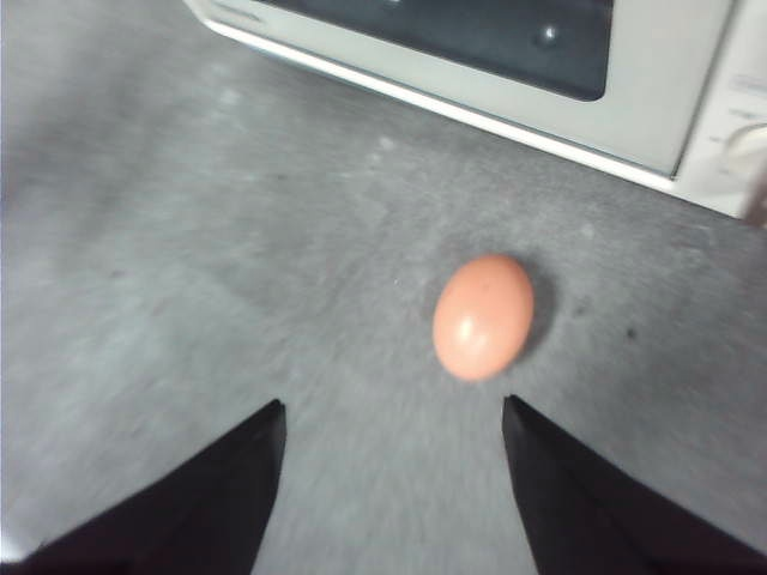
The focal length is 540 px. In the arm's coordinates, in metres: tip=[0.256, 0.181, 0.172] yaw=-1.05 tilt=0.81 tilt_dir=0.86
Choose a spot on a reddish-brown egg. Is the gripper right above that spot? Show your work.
Reddish-brown egg: pixel (482, 316)
Spot straight below the gripper: (495, 462)
Error right in the image: about 0.004 m
Error up in the image: about 0.058 m
Image right, in the arm's axes = (cos(yaw), sin(yaw)) = (cos(-1.05), sin(-1.05)) = (0.498, -0.867)
Image up, in the arm's axes = (-sin(yaw), cos(yaw)) = (0.867, 0.498)
Move = error right * image right + error up * image up = 0.004 * (0.498, -0.867) + 0.058 * (0.867, 0.498) = (0.052, 0.025) m
New position = tip + move = (0.256, 0.181) + (0.052, 0.025) = (0.308, 0.206) m
Length of the move = sqrt(0.052^2 + 0.025^2) = 0.058 m
Lined up (within 0.02 m)? 0.058 >= 0.02, so no
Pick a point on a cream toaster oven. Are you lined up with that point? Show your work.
Cream toaster oven: pixel (653, 101)
Spot straight below the gripper: (495, 462)
Error right in the image: about 0.077 m
Error up in the image: about 0.116 m
Image right, in the arm's axes = (cos(yaw), sin(yaw)) = (cos(-1.05), sin(-1.05)) = (0.498, -0.867)
Image up, in the arm's axes = (-sin(yaw), cos(yaw)) = (0.867, 0.498)
Move = error right * image right + error up * image up = 0.077 * (0.498, -0.867) + 0.116 * (0.867, 0.498) = (0.139, -0.009) m
New position = tip + move = (0.256, 0.181) + (0.139, -0.009) = (0.395, 0.172) m
Length of the move = sqrt(0.139^2 + (-0.009)^2) = 0.139 m
Lined up (within 0.02 m)? 0.139 >= 0.02, so no
